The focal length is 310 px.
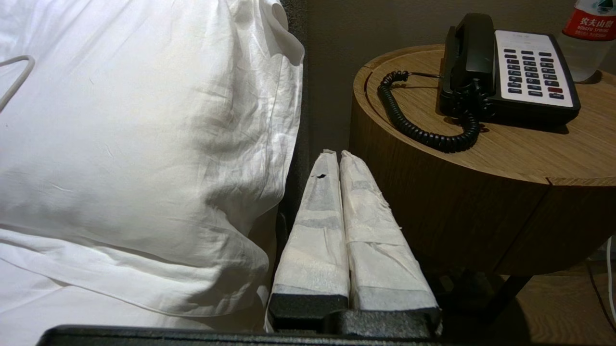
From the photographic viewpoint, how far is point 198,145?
290 mm

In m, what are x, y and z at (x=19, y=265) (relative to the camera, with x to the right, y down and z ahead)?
(-0.240, 0.071, 0.253)

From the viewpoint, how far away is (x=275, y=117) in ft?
1.318

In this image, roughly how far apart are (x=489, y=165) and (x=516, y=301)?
0.691m

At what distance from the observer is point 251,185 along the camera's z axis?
33.0 cm

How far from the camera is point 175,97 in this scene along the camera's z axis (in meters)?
0.305

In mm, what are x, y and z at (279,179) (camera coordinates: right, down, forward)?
(-38, 1, 374)

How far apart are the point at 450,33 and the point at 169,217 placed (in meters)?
0.476

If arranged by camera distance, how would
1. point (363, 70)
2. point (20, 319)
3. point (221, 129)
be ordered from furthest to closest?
point (363, 70)
point (221, 129)
point (20, 319)

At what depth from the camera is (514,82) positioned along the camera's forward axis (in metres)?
0.393

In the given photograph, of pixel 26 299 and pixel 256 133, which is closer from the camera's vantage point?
pixel 26 299

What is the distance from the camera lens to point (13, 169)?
0.839ft

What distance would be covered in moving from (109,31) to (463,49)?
42.7cm

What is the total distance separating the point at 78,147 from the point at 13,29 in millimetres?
219

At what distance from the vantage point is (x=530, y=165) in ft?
1.123

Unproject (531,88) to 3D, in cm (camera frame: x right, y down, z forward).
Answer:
(26.9, -11.1, 38.4)

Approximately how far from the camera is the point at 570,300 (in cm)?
83.0

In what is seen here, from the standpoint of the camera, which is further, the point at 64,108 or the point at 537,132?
the point at 537,132

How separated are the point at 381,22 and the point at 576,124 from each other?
0.419m

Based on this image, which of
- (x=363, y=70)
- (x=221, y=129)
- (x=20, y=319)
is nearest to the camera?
(x=20, y=319)

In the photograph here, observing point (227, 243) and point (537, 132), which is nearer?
point (227, 243)

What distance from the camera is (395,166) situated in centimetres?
39.7

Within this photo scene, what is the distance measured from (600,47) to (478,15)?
0.573 feet
